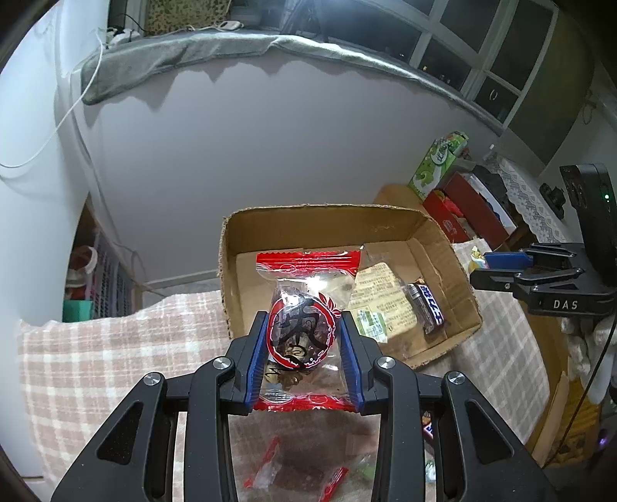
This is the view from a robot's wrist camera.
> Say whether the dark candy bar located at (426, 305) is located less than 0.6 m from the camera that shot this. Format: JSON
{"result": true}
> Camera-to-pixel (341, 260) range, in meters? Format: JSON
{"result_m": 0.144}
> Report the depth difference of pixel (132, 252) with respect to the cardboard box located at (309, 220). I need it in meters. Format: JSON
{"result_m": 0.412}
